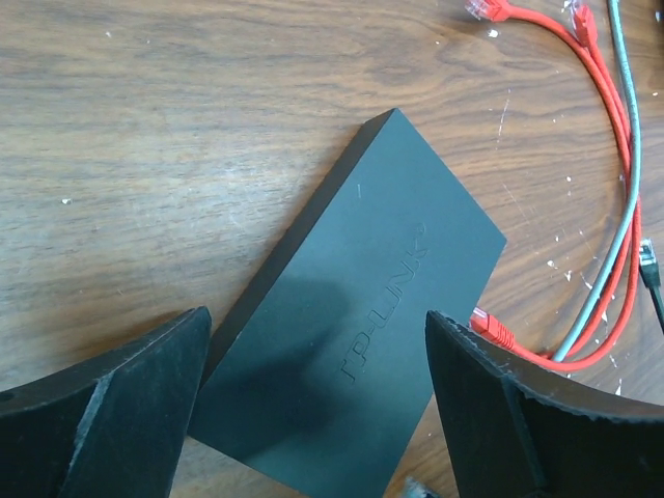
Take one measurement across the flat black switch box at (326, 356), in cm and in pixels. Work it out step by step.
True size ≈ 15.8 cm
Edges: (267, 475), (431, 148)
Apparent size = √((431 − 267)² + (475 − 148)²) = 366 px
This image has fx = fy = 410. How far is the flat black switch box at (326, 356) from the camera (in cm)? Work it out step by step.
Depth = focal length × true size / apparent size = 410 × 15.8 / 366 = 17.7 cm
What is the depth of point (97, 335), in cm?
14.4
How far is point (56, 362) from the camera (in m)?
0.138
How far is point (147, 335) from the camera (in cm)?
11.4
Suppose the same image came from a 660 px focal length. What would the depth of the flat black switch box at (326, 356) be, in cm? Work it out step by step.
Depth = focal length × true size / apparent size = 660 × 15.8 / 366 = 28.5 cm
